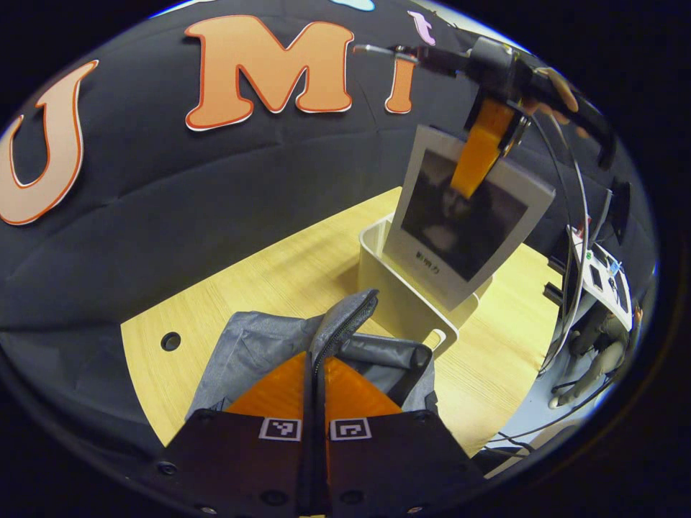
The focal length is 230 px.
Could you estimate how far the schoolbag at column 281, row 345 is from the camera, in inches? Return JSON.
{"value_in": 14.8}
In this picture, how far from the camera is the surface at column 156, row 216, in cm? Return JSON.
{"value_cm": 31.4}
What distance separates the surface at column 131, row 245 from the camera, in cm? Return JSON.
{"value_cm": 30.0}
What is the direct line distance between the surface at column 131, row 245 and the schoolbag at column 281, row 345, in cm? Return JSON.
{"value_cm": 37.2}
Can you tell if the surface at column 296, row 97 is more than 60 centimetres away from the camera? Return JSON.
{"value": false}
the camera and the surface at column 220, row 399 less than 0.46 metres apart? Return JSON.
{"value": true}
